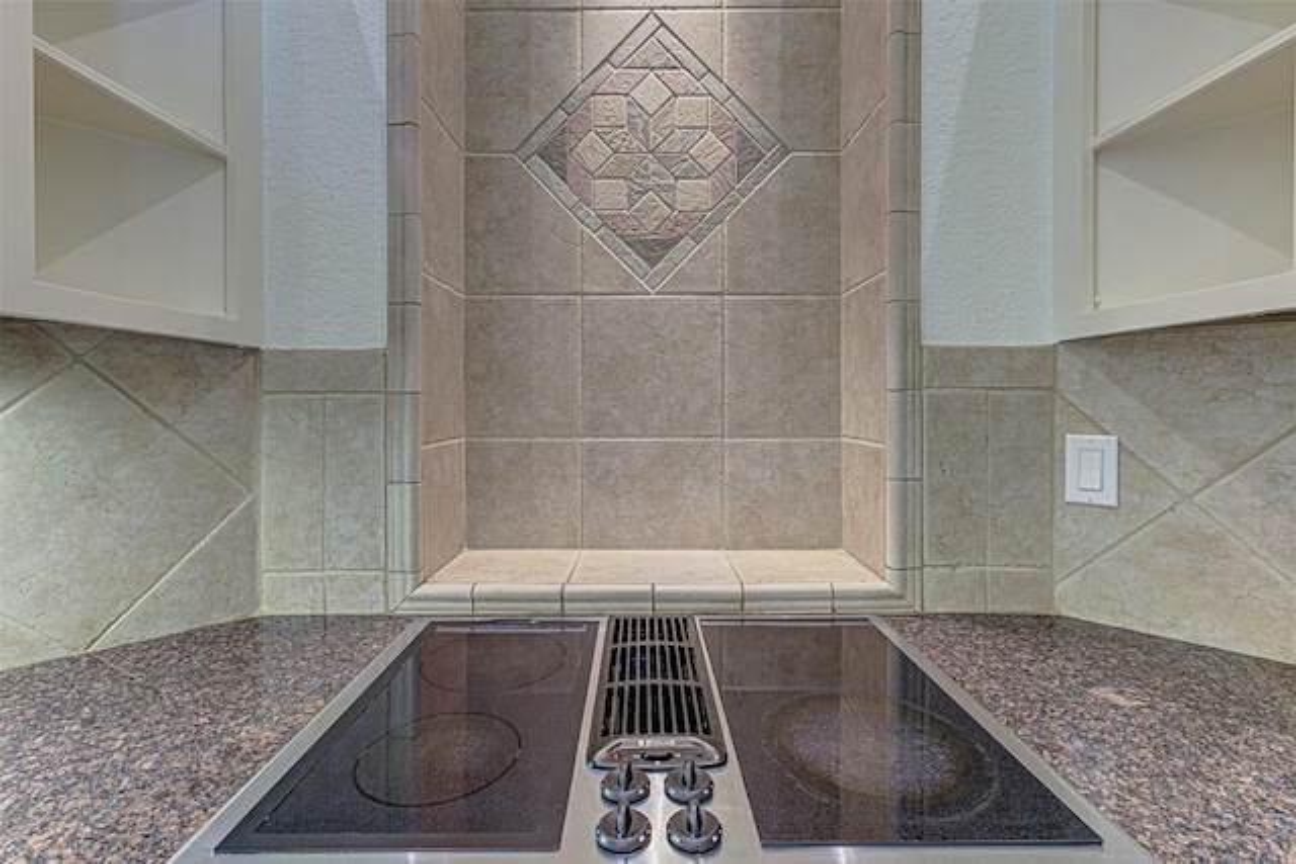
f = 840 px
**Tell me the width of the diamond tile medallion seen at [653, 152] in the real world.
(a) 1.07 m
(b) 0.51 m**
b

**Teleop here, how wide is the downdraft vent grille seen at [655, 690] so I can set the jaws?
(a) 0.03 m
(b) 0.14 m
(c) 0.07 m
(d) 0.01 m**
b

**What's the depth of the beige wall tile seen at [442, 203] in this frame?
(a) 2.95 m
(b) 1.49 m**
b

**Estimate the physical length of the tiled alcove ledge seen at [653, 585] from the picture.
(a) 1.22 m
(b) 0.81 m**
b

